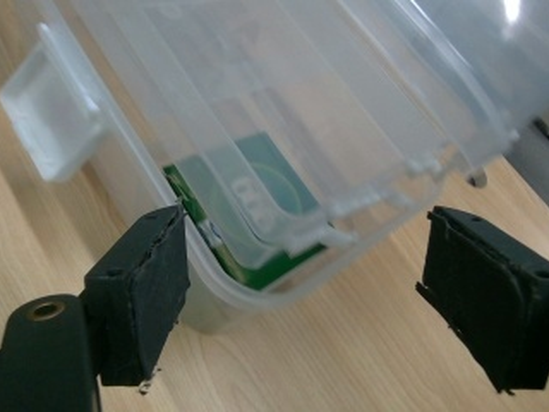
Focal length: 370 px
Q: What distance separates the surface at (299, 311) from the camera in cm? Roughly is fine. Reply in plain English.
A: Roughly 28 cm from the viewpoint.
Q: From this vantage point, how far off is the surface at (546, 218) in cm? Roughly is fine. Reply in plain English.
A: Around 46 cm.
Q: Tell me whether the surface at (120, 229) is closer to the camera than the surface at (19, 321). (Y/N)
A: N
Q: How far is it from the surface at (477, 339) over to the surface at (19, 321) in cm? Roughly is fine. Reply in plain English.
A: Roughly 9 cm in a straight line.
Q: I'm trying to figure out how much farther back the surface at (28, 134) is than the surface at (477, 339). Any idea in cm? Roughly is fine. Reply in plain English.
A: That's about 13 cm.
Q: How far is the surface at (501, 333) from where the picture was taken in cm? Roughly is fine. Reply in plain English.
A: The depth is 7 cm.
